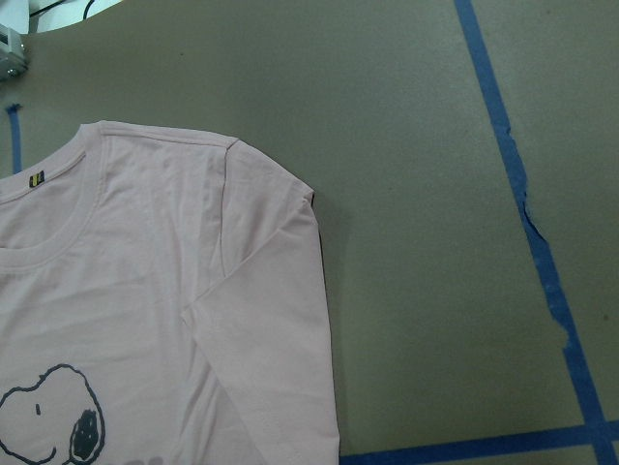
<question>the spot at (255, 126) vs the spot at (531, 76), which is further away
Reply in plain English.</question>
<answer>Farther: the spot at (255, 126)</answer>
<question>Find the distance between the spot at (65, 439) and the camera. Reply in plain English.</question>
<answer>Depth: 0.344 m.</answer>
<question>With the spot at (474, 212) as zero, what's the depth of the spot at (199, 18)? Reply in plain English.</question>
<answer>The gap is 0.094 m.</answer>
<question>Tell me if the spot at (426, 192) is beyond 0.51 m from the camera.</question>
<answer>no</answer>
